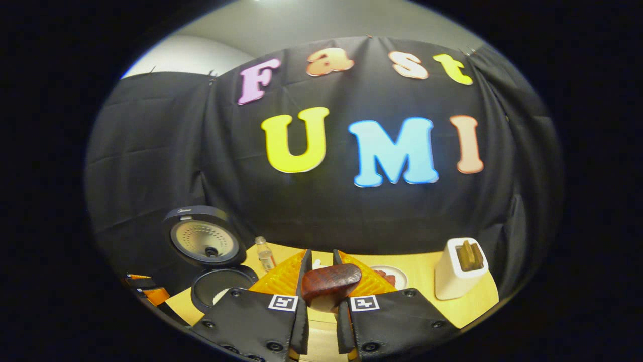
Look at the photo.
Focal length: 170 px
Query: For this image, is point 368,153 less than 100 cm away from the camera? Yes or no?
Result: yes
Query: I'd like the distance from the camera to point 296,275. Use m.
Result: 0.089 m
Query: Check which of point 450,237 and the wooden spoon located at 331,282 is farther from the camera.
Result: point 450,237
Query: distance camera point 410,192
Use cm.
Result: 59.8 cm
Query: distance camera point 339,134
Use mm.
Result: 651 mm
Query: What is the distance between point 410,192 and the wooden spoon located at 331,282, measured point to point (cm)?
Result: 63.9 cm
